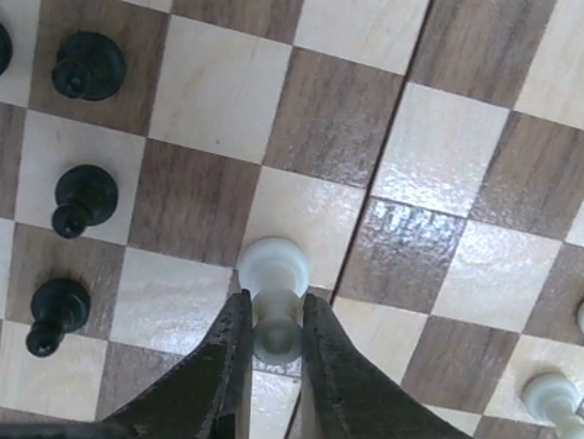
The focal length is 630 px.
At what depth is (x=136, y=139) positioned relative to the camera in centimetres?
15.8

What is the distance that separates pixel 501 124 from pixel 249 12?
6.9 cm

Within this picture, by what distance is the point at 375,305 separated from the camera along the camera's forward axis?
18.0 cm

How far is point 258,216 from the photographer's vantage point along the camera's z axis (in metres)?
0.168

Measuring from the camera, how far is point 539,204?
0.563 ft

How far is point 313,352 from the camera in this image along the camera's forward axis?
0.346 feet

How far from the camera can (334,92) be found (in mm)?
157

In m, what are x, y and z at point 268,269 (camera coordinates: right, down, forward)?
(-0.006, 0.013, 0.163)

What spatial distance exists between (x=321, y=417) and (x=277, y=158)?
0.092 meters

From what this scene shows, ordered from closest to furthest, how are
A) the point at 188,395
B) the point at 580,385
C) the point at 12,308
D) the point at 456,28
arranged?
the point at 188,395, the point at 456,28, the point at 12,308, the point at 580,385

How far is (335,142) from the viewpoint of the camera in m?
0.161

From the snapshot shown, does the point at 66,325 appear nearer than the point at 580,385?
Yes

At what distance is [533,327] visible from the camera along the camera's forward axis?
186mm

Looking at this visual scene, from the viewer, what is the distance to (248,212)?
16.7cm

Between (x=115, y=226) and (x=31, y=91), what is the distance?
40mm

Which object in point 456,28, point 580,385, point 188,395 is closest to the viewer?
point 188,395

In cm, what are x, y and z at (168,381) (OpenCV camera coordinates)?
(-1.8, 2.4, 9.2)

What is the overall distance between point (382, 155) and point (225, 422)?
3.97 inches

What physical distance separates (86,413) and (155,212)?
0.229 ft

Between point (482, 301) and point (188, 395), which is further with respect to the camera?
point (482, 301)

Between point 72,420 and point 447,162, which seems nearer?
point 447,162

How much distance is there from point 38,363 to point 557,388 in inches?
6.09

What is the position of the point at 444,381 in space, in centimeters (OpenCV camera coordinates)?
(4.7, 4.9, 19.1)
